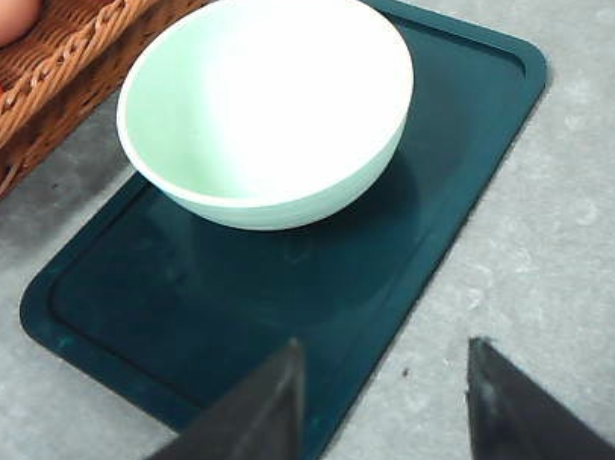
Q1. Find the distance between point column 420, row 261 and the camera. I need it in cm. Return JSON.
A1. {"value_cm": 31.0}

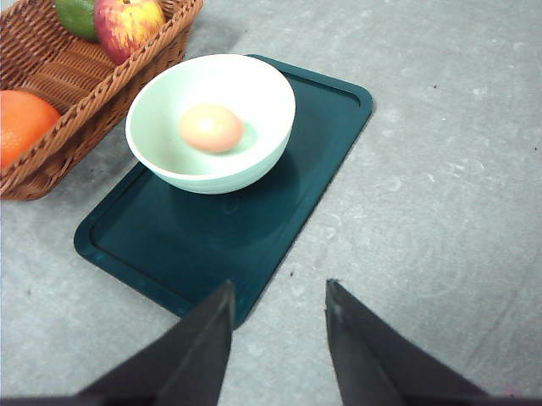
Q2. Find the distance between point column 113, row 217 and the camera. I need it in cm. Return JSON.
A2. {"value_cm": 32.2}

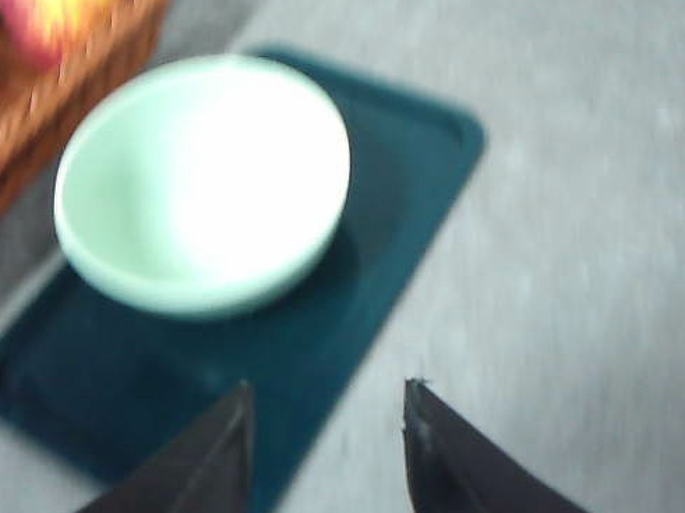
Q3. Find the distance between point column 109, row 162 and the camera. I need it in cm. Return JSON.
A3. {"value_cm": 29.8}

